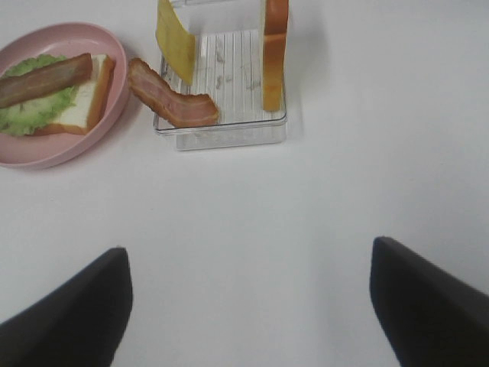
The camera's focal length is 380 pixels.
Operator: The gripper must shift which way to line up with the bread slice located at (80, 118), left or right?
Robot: left
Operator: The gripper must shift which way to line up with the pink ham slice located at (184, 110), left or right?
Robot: left
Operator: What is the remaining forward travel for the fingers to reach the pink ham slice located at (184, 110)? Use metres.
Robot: about 0.300 metres
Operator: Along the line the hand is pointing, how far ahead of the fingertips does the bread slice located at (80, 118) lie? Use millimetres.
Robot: about 322 millimetres
